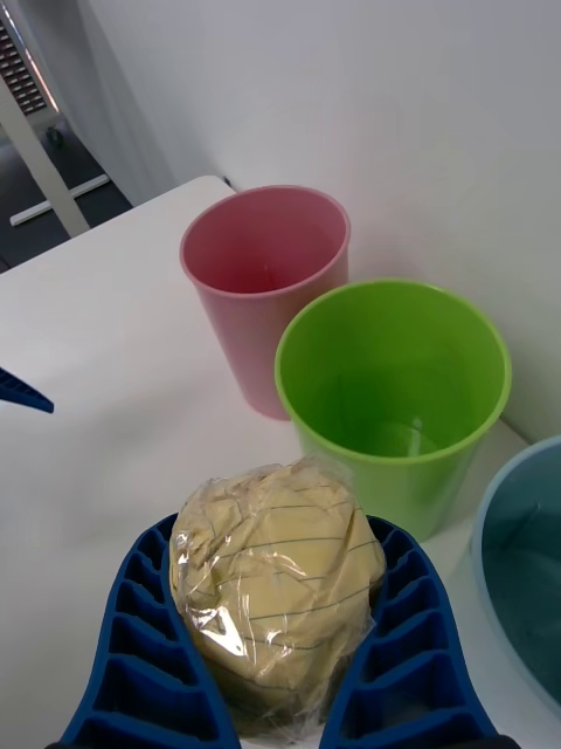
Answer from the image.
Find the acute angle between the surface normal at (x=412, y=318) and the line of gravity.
86 deg

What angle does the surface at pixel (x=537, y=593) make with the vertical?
86 deg

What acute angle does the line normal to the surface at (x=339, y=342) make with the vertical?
87 deg

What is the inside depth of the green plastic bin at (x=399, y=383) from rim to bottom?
21.5 cm

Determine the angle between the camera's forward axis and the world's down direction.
37 deg

